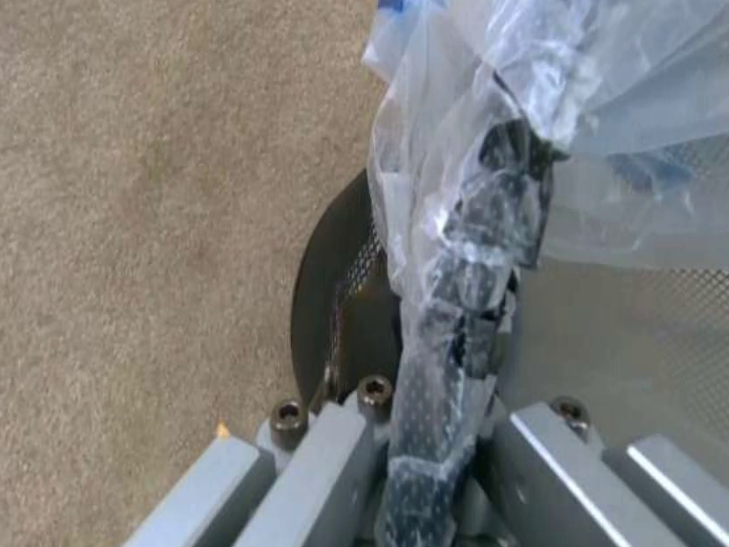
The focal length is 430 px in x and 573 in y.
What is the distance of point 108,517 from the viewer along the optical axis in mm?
335

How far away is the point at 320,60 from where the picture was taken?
0.395 metres

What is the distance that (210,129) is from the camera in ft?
1.234

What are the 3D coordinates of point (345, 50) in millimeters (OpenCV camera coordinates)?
(-17, -155, 399)

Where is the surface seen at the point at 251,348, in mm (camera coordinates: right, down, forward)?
(-97, 49, 368)

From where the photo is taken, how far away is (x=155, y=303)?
0.356 meters

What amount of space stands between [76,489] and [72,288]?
0.122 metres

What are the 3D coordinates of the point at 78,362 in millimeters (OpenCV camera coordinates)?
(-234, 55, 342)

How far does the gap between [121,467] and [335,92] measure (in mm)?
303

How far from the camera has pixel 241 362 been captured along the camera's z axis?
1.199ft

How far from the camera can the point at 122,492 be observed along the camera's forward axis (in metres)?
0.339

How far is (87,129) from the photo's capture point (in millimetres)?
361

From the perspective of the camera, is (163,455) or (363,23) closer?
(163,455)

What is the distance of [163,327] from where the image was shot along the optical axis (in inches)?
14.00

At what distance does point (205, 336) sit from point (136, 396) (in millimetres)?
67

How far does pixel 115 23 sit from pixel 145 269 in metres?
0.166

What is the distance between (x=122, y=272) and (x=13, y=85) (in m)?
0.152

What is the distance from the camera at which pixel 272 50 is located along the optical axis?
38.9 centimetres

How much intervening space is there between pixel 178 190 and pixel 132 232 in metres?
0.046

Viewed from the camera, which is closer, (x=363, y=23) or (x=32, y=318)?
(x=32, y=318)
